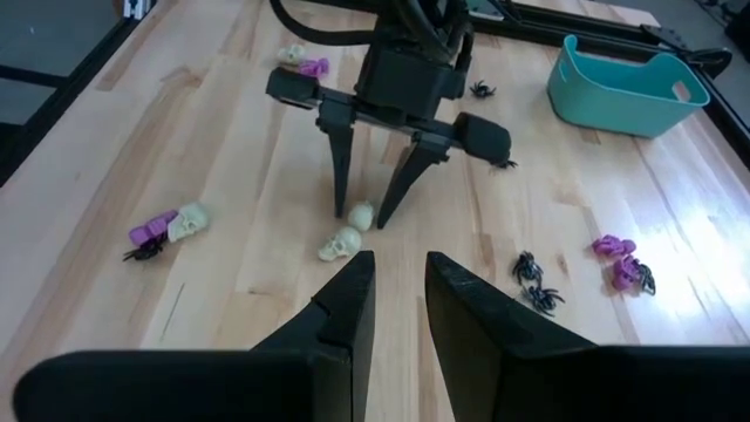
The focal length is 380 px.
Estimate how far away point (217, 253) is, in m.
0.277
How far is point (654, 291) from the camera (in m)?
0.316
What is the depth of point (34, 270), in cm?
25.0
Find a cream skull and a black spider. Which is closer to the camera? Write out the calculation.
Cream skull: pixel (342, 245), depth ≈ 28.4 cm
Black spider: pixel (481, 89), depth ≈ 44.8 cm
Depths: 28.4 < 44.8
Answer: cream skull
